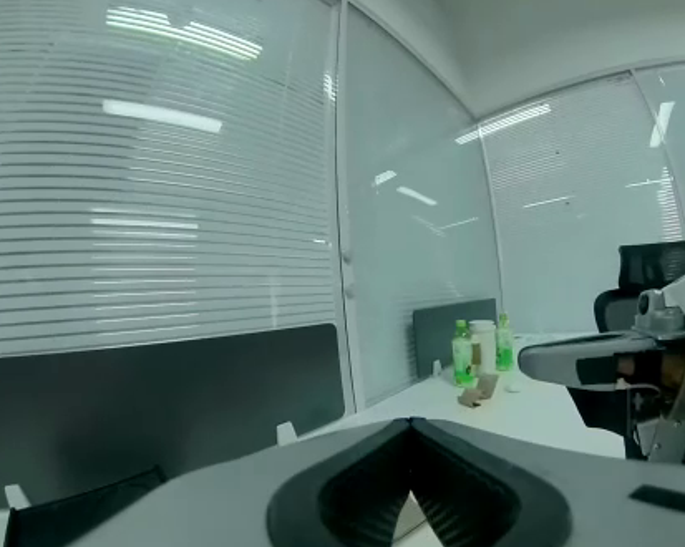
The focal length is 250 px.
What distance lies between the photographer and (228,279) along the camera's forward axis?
1.667 feet

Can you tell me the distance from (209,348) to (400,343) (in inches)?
21.69

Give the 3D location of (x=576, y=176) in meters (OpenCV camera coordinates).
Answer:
(1.359, -0.644, 1.056)

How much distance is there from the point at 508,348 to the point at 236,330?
83.5cm

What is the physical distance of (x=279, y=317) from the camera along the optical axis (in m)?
0.559

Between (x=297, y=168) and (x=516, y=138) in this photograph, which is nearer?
(x=297, y=168)

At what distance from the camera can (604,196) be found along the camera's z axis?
925 mm

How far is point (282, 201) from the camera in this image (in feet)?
1.987

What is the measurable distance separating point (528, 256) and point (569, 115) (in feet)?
3.321

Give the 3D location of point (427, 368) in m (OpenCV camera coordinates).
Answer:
(0.281, 0.329, 0.781)

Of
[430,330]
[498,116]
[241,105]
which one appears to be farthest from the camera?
[498,116]

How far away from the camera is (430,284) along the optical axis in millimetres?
916

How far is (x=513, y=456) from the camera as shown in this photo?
5.1cm

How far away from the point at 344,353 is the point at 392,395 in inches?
9.08

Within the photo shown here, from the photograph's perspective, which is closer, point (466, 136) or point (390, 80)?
point (390, 80)

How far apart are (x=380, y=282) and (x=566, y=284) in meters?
1.243

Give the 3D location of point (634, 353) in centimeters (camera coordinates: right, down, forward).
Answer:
(17.9, 4.8, 8.4)

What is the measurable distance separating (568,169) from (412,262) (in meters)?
1.290

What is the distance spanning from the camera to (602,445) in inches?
8.72

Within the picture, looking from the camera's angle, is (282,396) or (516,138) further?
(516,138)

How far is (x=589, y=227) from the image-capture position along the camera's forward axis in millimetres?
1000

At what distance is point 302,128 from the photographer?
66.4 centimetres

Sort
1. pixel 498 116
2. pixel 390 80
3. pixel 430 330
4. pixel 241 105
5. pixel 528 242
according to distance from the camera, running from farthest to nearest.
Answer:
1. pixel 498 116
2. pixel 528 242
3. pixel 390 80
4. pixel 430 330
5. pixel 241 105
